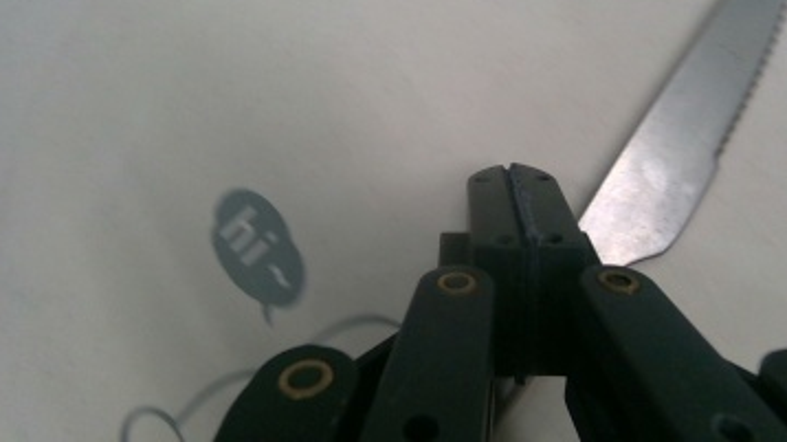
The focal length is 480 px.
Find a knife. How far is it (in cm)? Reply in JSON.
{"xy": [704, 124], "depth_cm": 11.2}
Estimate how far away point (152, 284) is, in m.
0.115
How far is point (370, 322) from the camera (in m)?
0.110
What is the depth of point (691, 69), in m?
0.114
